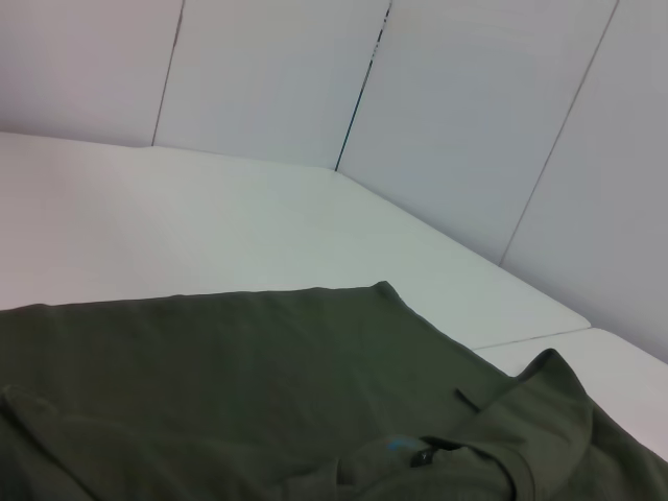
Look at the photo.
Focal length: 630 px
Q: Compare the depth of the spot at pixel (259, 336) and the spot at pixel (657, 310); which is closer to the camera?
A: The spot at pixel (259, 336).
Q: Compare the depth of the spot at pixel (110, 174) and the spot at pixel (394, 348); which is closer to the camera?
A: The spot at pixel (394, 348).
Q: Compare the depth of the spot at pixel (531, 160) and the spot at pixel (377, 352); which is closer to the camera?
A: The spot at pixel (377, 352).
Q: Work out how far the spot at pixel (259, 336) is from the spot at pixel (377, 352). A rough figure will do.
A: 116 millimeters.
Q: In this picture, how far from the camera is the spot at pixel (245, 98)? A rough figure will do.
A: 1057 millimeters.
